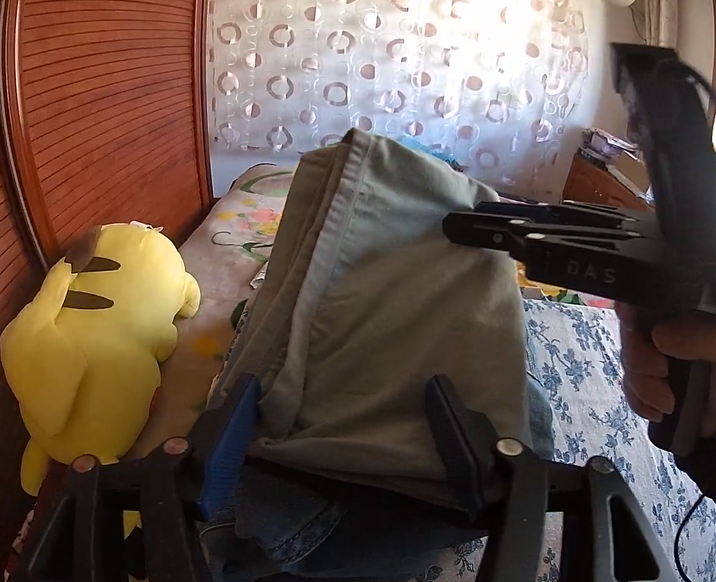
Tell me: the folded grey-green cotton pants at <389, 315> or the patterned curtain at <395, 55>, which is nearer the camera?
the folded grey-green cotton pants
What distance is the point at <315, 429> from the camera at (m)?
approx. 0.113 metres
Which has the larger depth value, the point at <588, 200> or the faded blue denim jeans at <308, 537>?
the point at <588, 200>
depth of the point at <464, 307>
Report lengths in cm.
approx. 14.2 centimetres
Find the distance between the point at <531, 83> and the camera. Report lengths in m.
approx. 1.510 metres
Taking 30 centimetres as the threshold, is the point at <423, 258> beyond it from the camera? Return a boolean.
false
